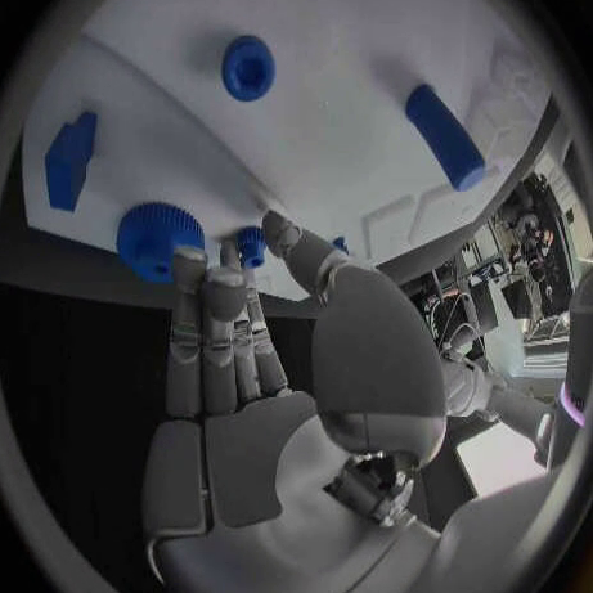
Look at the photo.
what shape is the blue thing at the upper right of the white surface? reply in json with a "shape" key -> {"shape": "cylinder"}
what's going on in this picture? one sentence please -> a grey robot hand is reaching toward some blue parts on a white surface, with a cluttered room off to the right.
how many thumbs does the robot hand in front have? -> just one
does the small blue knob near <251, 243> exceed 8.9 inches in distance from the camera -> No
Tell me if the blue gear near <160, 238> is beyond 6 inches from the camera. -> No
